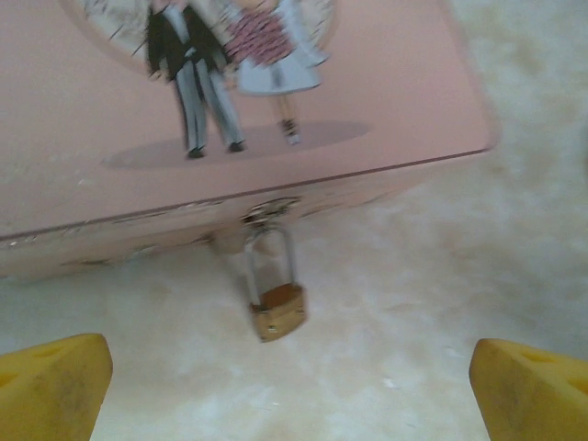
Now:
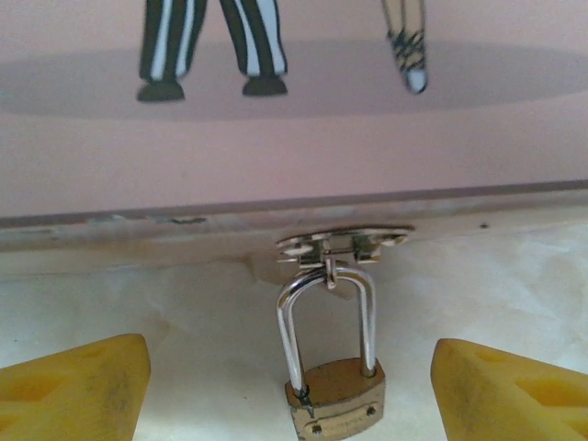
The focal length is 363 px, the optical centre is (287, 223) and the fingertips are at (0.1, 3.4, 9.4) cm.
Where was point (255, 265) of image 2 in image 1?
[219, 242]
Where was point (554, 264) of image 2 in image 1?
[391, 219]
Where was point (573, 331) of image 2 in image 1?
[404, 255]
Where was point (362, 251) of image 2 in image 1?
[281, 211]
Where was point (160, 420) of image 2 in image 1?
[171, 350]
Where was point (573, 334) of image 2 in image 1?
[404, 258]
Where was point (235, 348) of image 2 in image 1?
[212, 297]
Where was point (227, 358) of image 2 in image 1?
[207, 304]
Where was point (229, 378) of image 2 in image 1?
[210, 316]
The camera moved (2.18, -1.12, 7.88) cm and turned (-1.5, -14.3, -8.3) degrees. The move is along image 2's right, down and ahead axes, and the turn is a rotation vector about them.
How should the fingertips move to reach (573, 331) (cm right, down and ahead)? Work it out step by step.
Match in image 1: (404, 255)
Lens distortion: small
Without the rotation = (404, 255) rotated by (1.5, 14.3, 8.3) degrees = (508, 274)
Shift in x = 508 - 573 = -65 px
Pixels from centre = 508 - 287 = 221 px
Depth = (focal length × move right - pixels from centre × move ahead) / shift = (363 × 2.18 - 221 × 7.88) / (-65) = (791.34 - 1741.48) / (-65) = -950.14 / (-65) = 14.6 cm
Right of the camera ≈ 11.7 cm
Down from the camera ≈ 4.4 cm
From the fingertips = (right, down, depth) - fingertips = (11.7, 4.4, 14.6) - (0.1, 3.4, 9.4) = (11.6, 1.0, 5.2) cm
Between the fingers? no
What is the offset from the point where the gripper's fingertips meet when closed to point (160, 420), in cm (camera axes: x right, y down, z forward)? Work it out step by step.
Match in image 1: (171, 350)
Lens distortion: small
Without the rotation = (171, 350) rotated by (1.5, 14.3, 8.3) degrees = (250, 323)
Shift in y = 323 - 420 = -97 px
Pixels from centre = 323 - 223 = 100 px
Depth = (focal length × move down - pixels from centre × move ahead) / shift = (363 × (-1.12) - 100 × 7.88) / (-97) = (-406.56 - 788) / (-97) = -1194.56 / (-97) = 12.3 cm
Right of the camera = (x - centre x) × depth / focal length = (160 - 287) × 12.3 / 363 = -4.3 cm
Down from the camera = (y - centre y) × depth / focal length = (420 - 223) × 12.3 / 363 = 6.7 cm
From the fingertips = (right, down, depth) - fingertips = (-4.3, 6.7, 12.3) - (0.1, 3.4, 9.4) = (-4.4, 3.3, 2.9) cm
Between the fingers? no
